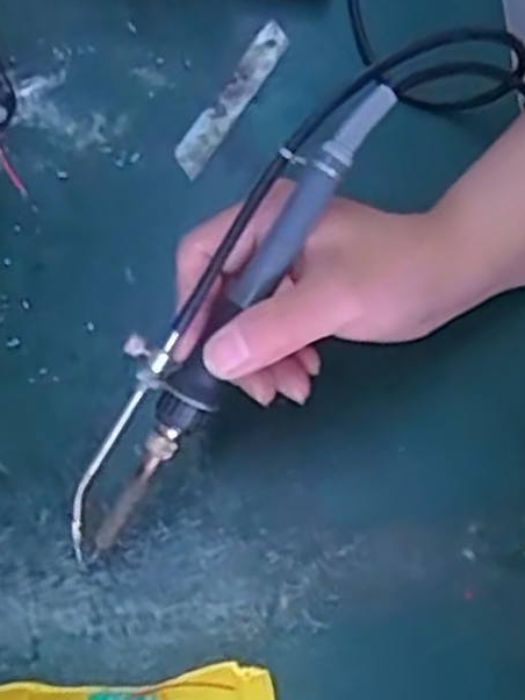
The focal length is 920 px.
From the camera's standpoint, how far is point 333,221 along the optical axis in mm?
347

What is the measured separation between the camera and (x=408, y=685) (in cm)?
34.5

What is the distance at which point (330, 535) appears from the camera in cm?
36.9

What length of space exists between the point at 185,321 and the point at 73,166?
0.154 meters

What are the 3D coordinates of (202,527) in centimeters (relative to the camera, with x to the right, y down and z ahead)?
(-2.4, 7.2, 37.4)

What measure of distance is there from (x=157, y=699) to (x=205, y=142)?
26.3cm

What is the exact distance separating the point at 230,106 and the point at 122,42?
0.245 feet

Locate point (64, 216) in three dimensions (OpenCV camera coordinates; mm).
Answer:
(-94, -63, 442)

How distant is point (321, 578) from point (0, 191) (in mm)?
243

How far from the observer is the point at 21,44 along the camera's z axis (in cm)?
48.9

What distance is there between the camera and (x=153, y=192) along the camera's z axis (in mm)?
446

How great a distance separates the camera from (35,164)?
1.504 ft

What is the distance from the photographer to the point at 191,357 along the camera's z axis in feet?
1.138

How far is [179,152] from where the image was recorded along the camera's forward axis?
1.492 ft

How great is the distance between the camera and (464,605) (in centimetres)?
35.2

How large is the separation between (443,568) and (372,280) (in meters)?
0.117

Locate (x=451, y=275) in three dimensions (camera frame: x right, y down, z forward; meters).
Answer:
(0.073, -0.029, 0.355)
